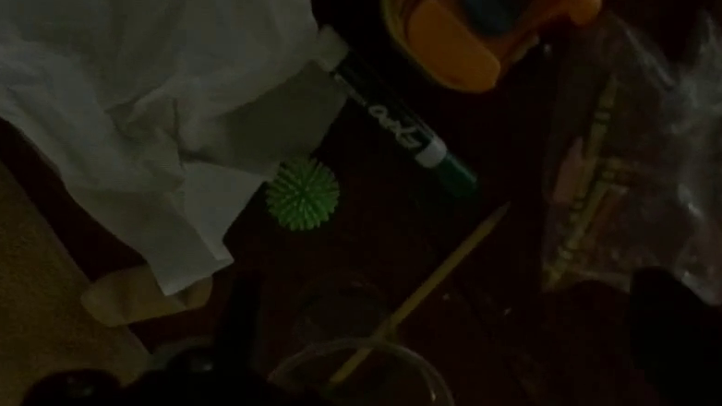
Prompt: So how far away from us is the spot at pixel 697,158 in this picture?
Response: Estimated at 0.337 m.

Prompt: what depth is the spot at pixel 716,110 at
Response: I'd estimate 0.324 m.

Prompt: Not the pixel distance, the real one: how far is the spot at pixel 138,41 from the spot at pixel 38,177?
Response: Roughly 0.096 m.

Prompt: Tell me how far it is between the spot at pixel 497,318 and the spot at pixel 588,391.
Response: Roughly 0.088 m in a straight line.

